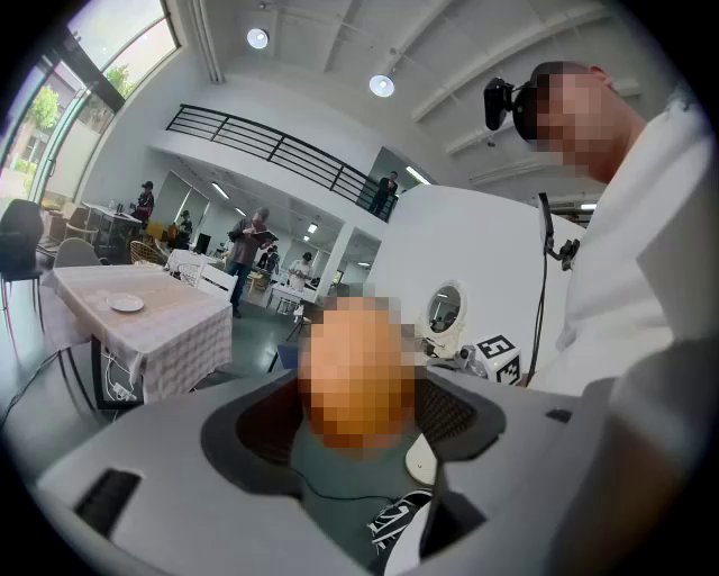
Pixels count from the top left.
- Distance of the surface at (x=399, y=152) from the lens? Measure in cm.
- 401.6 centimetres
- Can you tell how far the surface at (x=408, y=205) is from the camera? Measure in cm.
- 359.6 centimetres
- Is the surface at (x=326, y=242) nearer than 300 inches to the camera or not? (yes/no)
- Yes
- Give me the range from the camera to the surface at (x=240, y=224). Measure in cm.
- 207.6 centimetres
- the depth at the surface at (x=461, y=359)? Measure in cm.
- 25.3 centimetres
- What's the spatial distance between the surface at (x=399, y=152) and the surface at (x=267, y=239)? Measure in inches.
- 171.8 inches
